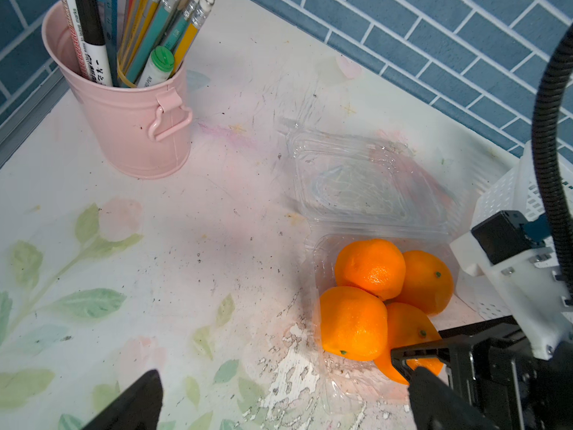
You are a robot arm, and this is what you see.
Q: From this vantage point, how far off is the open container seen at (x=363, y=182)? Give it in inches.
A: Depth: 15.2 inches.
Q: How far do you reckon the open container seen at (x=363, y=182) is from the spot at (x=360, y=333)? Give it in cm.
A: My estimate is 22.4 centimeters.
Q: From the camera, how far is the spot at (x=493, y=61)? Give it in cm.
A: Around 46.1 centimeters.
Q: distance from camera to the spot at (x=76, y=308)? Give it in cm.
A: It's roughly 22.4 centimeters from the lens.
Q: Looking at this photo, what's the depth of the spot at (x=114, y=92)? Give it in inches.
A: It's 7.5 inches away.
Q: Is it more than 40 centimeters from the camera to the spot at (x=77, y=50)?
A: No.
